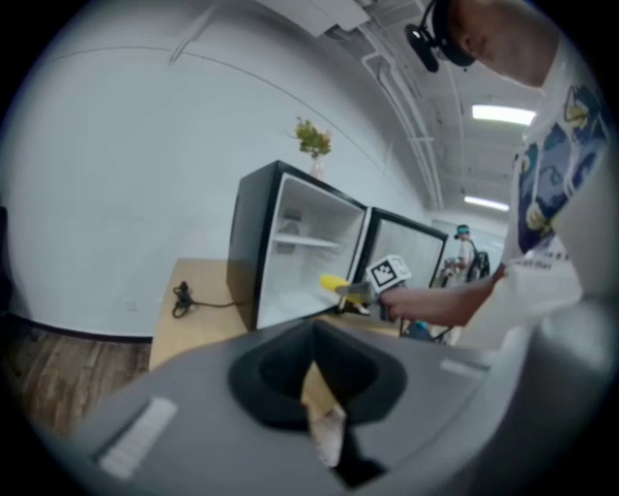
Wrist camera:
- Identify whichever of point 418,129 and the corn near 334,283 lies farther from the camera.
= point 418,129
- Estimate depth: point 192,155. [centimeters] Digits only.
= 64.2
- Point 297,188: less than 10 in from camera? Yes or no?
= no
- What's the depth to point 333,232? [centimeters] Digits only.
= 65.1
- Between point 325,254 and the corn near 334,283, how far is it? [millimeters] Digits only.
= 262
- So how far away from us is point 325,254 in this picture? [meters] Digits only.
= 0.678
